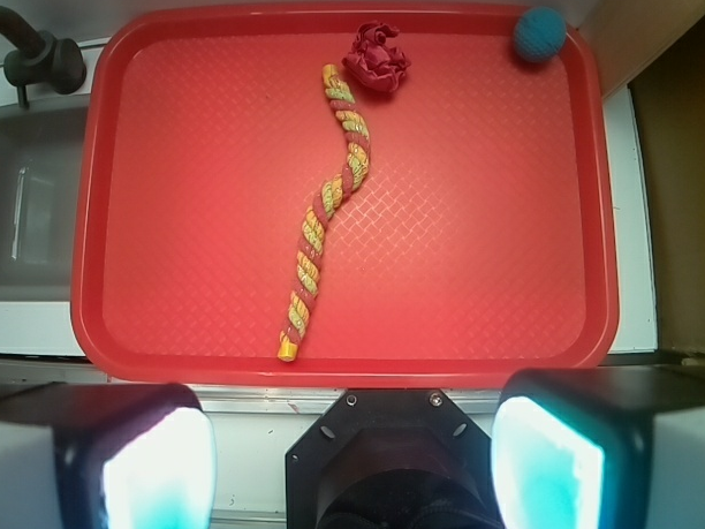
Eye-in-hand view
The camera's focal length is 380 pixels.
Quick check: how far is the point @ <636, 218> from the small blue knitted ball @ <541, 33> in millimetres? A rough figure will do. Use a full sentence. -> Between the point @ <636, 218> and the small blue knitted ball @ <541, 33>, the distance is 161 mm.
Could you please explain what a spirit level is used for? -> A spirit level is used to check whether a surface is perfectly horizontal or vertical.
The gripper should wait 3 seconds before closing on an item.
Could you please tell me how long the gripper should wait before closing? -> The gripper should wait 3 seconds before closing.
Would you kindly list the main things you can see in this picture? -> Tray, twisted rope, ball, crumpled item, faucet, sink, gripper
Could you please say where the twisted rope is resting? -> The twisted rope is resting on the red tray.
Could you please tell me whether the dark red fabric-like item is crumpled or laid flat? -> Crumpled
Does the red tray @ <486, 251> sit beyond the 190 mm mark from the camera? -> Yes
